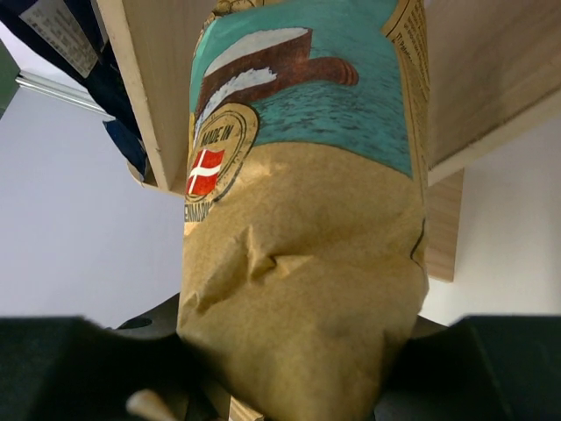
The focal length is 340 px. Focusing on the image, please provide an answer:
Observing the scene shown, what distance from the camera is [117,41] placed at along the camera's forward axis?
19.4 centimetres

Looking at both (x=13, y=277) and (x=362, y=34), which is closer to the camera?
(x=362, y=34)

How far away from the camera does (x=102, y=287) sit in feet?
2.553

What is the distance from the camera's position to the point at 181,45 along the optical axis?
0.282m

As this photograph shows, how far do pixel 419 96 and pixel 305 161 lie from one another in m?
0.054

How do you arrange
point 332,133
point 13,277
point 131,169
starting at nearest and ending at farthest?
point 332,133, point 131,169, point 13,277

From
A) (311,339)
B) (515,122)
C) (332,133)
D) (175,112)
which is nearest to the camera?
(311,339)

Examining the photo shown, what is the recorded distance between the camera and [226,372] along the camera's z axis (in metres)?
0.067

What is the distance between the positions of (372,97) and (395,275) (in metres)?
0.047

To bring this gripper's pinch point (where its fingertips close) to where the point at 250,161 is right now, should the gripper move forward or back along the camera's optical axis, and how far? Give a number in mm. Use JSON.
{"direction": "back", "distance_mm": 67}

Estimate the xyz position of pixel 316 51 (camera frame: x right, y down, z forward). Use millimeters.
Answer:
(9, -45, 94)

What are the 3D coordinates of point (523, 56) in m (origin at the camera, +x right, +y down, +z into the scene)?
(0.124, -0.082, 0.176)

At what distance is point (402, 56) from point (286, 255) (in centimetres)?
7.7

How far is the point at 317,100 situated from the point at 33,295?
88.3 cm

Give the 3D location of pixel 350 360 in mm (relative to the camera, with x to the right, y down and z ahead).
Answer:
(12, 26, 62)

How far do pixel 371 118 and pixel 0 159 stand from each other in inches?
39.43

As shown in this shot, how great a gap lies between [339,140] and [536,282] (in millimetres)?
394

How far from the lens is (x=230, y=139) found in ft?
0.291

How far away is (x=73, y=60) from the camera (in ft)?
0.762

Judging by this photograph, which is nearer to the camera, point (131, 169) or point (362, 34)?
point (362, 34)

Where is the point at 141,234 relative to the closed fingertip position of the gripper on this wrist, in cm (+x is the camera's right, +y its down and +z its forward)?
(-34.4, 3.0, 68.0)

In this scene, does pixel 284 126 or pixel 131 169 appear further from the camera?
pixel 131 169

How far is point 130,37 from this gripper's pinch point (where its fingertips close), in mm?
150

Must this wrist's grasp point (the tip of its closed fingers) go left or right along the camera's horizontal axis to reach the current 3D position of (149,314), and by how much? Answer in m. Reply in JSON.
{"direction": "left", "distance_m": 0.030}

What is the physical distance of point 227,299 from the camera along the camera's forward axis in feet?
0.235

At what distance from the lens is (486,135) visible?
0.188 m

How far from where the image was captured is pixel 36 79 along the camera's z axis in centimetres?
84.9
